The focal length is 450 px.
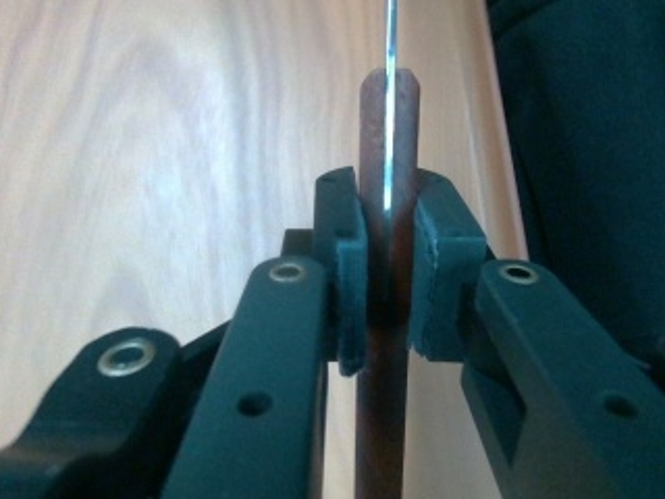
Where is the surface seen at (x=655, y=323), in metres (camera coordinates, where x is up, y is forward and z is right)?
(-0.024, 0.145, 0.107)

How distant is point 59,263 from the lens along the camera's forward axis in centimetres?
16.8

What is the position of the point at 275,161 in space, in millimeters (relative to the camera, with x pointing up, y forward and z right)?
(33, 170, -21)

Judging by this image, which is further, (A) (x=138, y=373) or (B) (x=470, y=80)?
(B) (x=470, y=80)

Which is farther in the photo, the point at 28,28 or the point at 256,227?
the point at 28,28

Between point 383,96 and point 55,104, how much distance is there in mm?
152

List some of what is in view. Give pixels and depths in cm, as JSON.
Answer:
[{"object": "fork handle", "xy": [379, 136], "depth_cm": 9.6}]

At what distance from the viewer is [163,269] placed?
164 mm

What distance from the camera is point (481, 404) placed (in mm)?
79

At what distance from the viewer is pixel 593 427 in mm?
50

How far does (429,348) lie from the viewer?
3.56 inches

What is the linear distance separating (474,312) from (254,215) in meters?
0.103

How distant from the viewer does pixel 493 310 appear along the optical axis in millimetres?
74

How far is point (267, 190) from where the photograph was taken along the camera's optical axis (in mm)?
168

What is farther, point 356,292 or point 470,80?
point 470,80

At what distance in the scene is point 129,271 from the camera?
165 mm

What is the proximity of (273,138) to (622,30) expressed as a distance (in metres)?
0.132

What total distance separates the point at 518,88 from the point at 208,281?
135 mm
